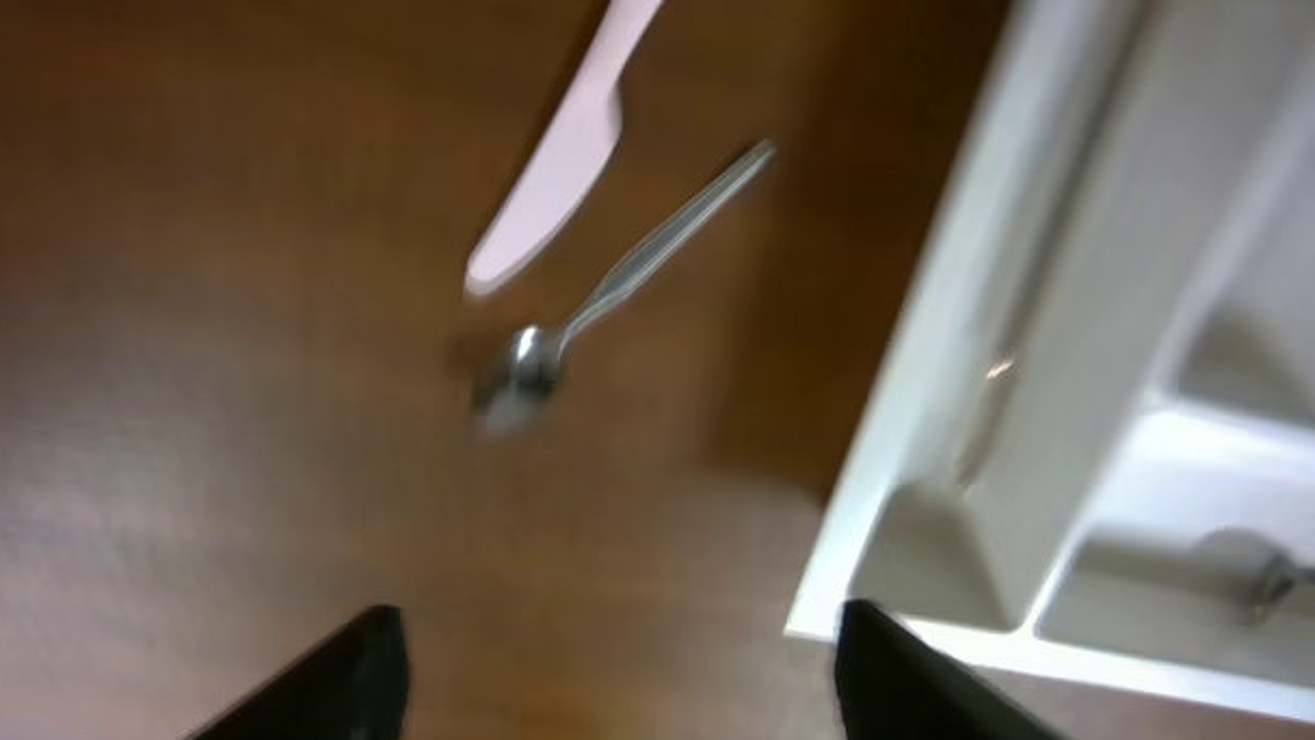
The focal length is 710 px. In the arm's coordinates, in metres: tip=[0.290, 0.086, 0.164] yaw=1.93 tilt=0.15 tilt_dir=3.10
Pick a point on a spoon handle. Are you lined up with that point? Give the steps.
Spoon handle: pixel (636, 267)
Spot straight below the gripper: (598, 335)
Gap right in the picture ~ 0.014 m
Gap up in the picture ~ 0.026 m
Picture right, in the arm's axes = (cos(yaw), sin(yaw)) = (cos(1.93), sin(1.93)) = (-0.352, 0.936)
Picture up, in the arm's axes = (-sin(yaw), cos(yaw)) = (-0.936, -0.352)
Move = gap right * picture right + gap up * picture up = 0.014 * (-0.352, 0.936) + 0.026 * (-0.936, -0.352) = (-0.029, 0.004) m
Goal = tip + move = (0.290, 0.086) + (-0.029, 0.004) = (0.261, 0.090) m
Length of the move = sqrt((-0.029)**2 + 0.004**2) = 0.029 m
Lined up (within 0.02 m)? 0.029 >= 0.02, so no
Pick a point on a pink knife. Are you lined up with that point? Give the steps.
Pink knife: pixel (569, 159)
Spot straight below the gripper: (598, 335)
Gap right in the picture ~ -0.010 m
Gap up in the picture ~ 0.062 m
Picture right, in the arm's axes = (cos(yaw), sin(yaw)) = (cos(1.93), sin(1.93)) = (-0.352, 0.936)
Picture up, in the arm's axes = (-sin(yaw), cos(yaw)) = (-0.936, -0.352)
Move = gap right * picture right + gap up * picture up = -0.010 * (-0.352, 0.936) + 0.062 * (-0.936, -0.352) = (-0.055, -0.031) m
Goal = tip + move = (0.290, 0.086) + (-0.055, -0.031) = (0.235, 0.055) m
Length of the move = sqrt((-0.055)**2 + (-0.031)**2) = 0.063 m
Lined up (within 0.02 m)? 0.063 >= 0.02, so no
